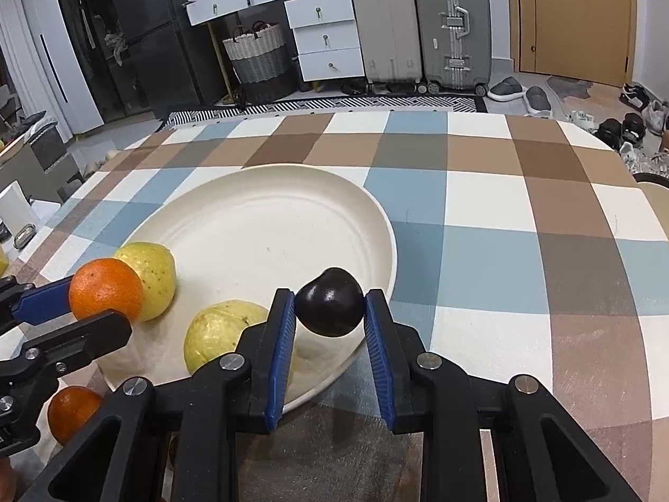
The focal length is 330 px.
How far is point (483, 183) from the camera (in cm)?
23.6
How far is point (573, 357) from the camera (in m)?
0.120
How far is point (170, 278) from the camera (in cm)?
18.2
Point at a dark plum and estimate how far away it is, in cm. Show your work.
Position in the image: (329, 302)
Edge pixels: (304, 326), (359, 285)
Span in pixels = √((359 - 304)² + (326 - 285)²) = 69 px
Physical span ≈ 2.6 cm
Distance from the camera = focal length × physical span / span in pixels = 330 × 2.6 / 69 = 12.4 cm
